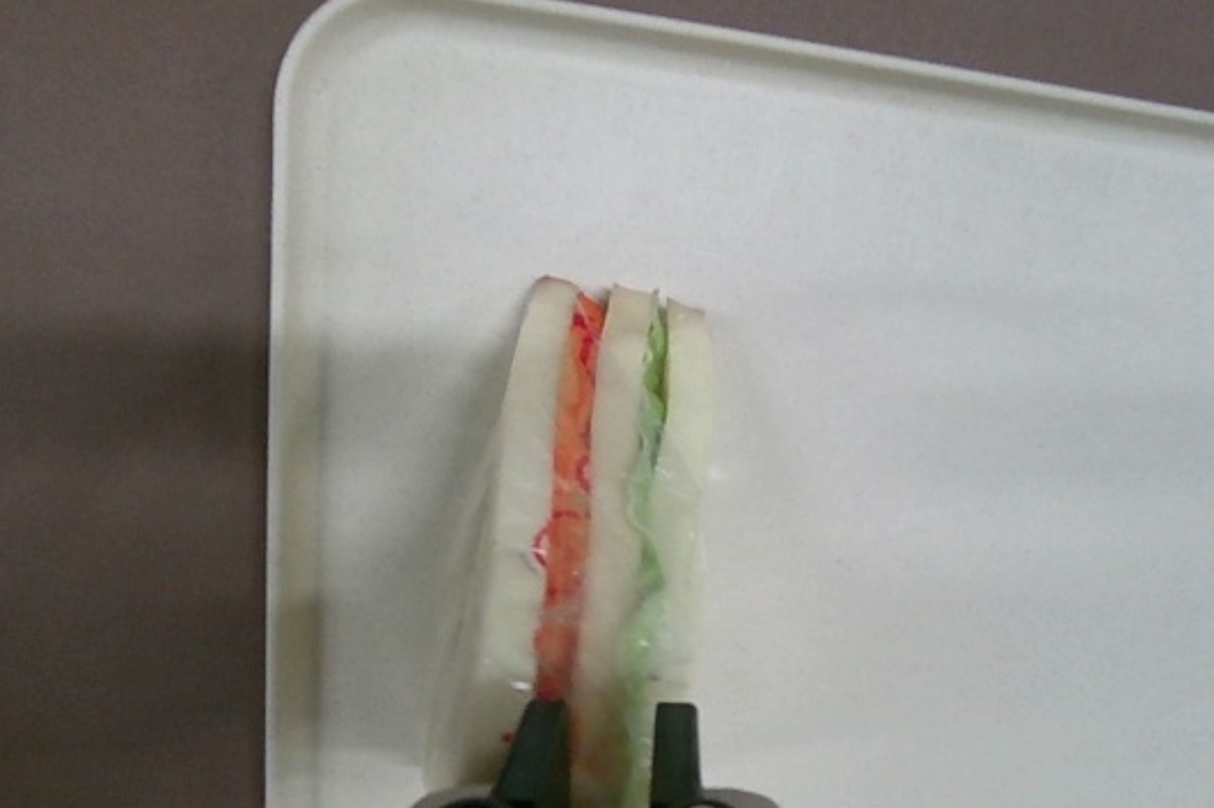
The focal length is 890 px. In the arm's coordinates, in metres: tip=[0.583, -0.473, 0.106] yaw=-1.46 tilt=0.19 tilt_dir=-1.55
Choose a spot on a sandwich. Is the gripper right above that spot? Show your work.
Sandwich: pixel (608, 500)
Where the gripper would land: (616, 749)
Error right in the image ≈ 0.003 m
Error up in the image ≈ 0.043 m
Image right, in the arm's axes = (cos(yaw), sin(yaw)) = (cos(-1.46), sin(-1.46)) = (0.111, -0.994)
Image up, in the arm's axes = (-sin(yaw), cos(yaw)) = (0.994, 0.111)
Move = error right × image right + error up × image up = 0.003 × (0.111, -0.994) + 0.043 × (0.994, 0.111) = (0.043, 0.002) m
New position = tip + move = (0.583, -0.473) + (0.043, 0.002) = (0.626, -0.471) m
Length of the move = √(0.043² + 0.002²) = 0.043 m
Lined up (within 0.02 m)? 0.043 ≥ 0.02, so no
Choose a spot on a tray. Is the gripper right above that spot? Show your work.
Tray: pixel (1043, 408)
Where the gripper would land: (616, 749)
Error right in the image ≈ 0.149 m
Error up in the image ≈ 0.047 m
Image right, in the arm's axes = (cos(yaw), sin(yaw)) = (cos(-1.46), sin(-1.46)) = (0.111, -0.994)
Image up, in the arm's axes = (-sin(yaw), cos(yaw)) = (0.994, 0.111)
Move = error right × image right + error up × image up = 0.149 × (0.111, -0.994) + 0.047 × (0.994, 0.111) = (0.063, -0.143) m
New position = tip + move = (0.583, -0.473) + (0.063, -0.143) = (0.646, -0.616) m
Length of the move = √(0.063² + (-0.143)²) = 0.156 m
Lined up (within 0.02 m)? 0.156 ≥ 0.02, so no
